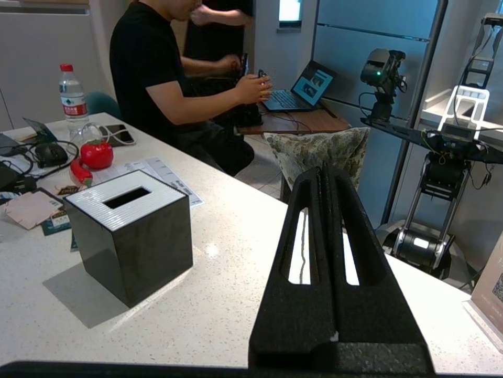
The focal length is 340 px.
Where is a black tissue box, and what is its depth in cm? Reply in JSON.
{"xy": [128, 213], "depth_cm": 48.4}
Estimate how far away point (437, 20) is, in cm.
148.8
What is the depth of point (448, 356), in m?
0.51
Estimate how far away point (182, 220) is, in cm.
55.8
